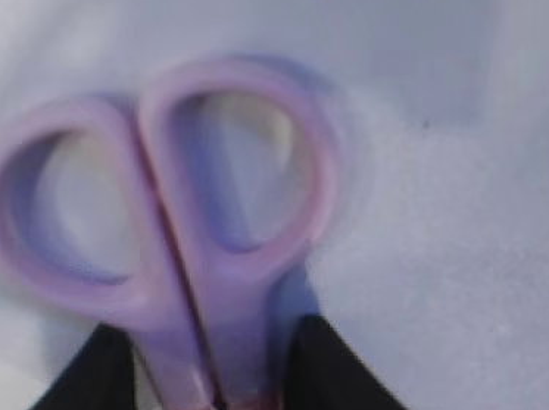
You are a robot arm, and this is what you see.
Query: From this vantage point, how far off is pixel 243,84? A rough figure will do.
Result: Relative to the camera, pixel 243,84 sits at a depth of 10 centimetres.
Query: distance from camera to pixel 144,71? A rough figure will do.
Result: The depth of pixel 144,71 is 10 centimetres.
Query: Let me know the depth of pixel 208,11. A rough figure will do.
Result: The estimated depth of pixel 208,11 from the camera is 10 centimetres.
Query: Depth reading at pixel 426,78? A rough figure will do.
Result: From the viewpoint of this photo, pixel 426,78 is 10 centimetres away.
